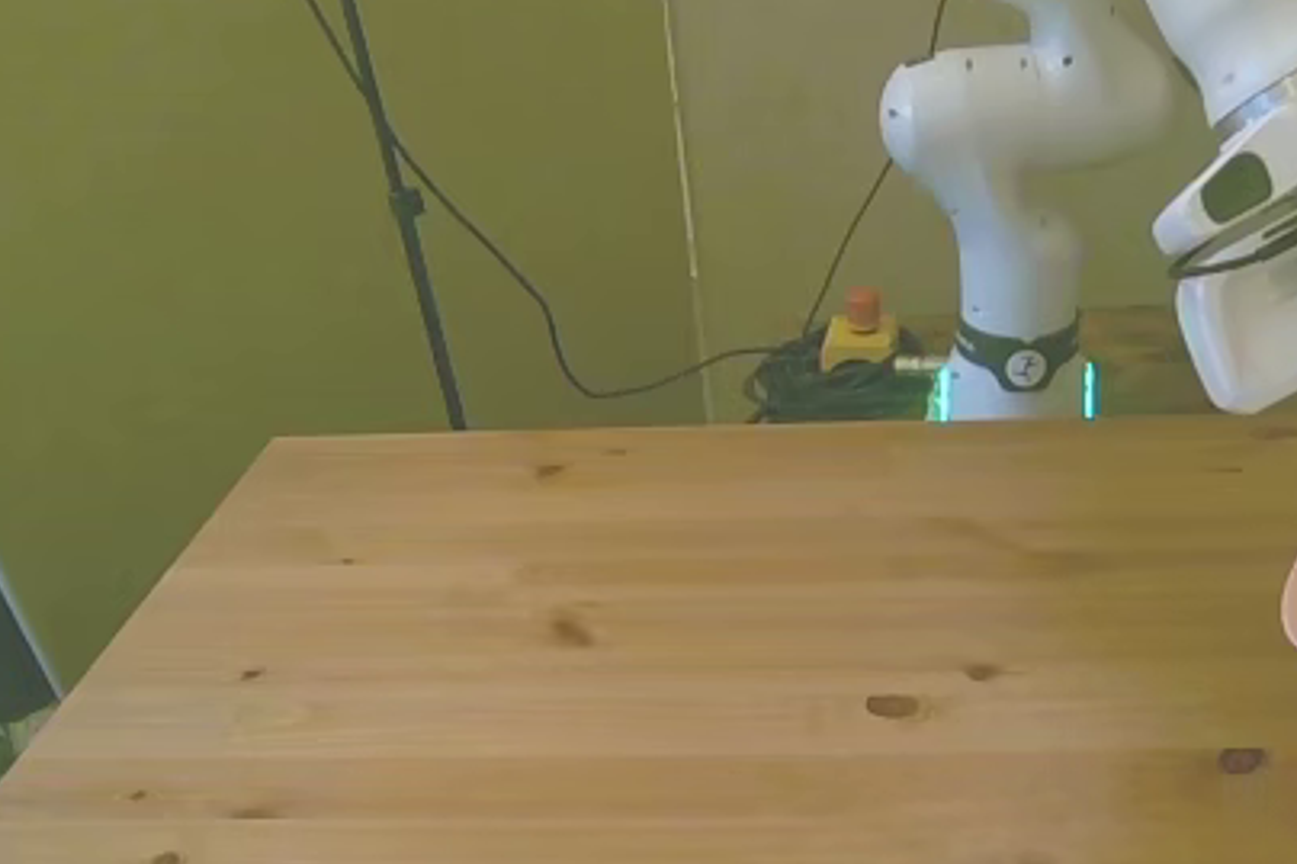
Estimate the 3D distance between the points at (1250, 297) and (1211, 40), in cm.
11.4
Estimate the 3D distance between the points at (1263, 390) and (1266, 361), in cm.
1.3
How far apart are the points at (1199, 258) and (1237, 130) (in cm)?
6.0
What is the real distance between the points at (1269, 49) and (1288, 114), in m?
0.029
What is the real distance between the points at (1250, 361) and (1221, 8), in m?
0.153
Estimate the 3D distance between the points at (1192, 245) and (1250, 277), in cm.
3.4
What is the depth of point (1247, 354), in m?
0.573
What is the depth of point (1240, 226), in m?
0.560
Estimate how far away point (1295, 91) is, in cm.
54.3
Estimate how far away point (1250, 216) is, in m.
0.555
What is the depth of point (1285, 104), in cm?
54.6
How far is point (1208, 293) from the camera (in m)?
0.566
